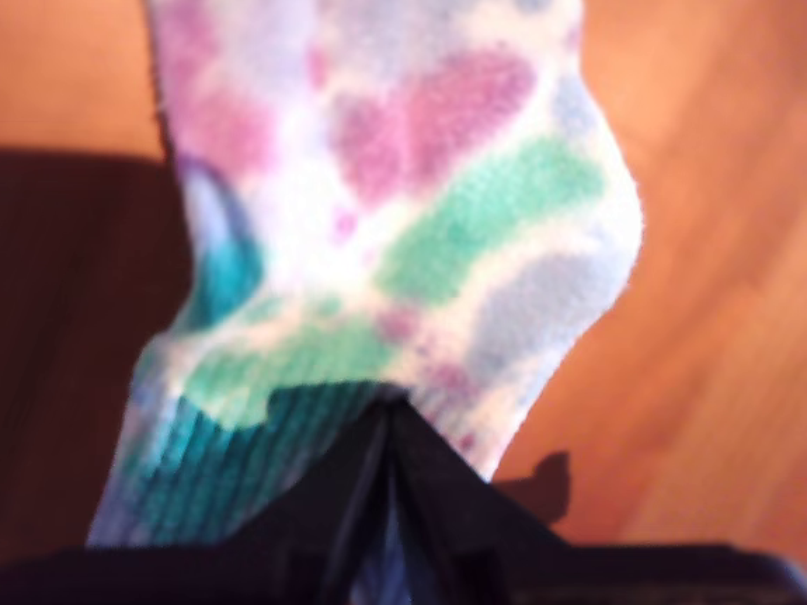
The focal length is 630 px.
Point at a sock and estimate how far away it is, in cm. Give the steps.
Location: (409, 191)
Endpoints: (192, 241), (637, 241)
Size in pixels = 637 − 192 = 445 px
True size ≈ 8.4 cm
Depth = focal length × true size / size in pixels = 630 × 8.4 / 445 = 11.9 cm
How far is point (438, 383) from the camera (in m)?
0.125
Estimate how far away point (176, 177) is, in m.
0.108
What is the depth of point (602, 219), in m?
0.122
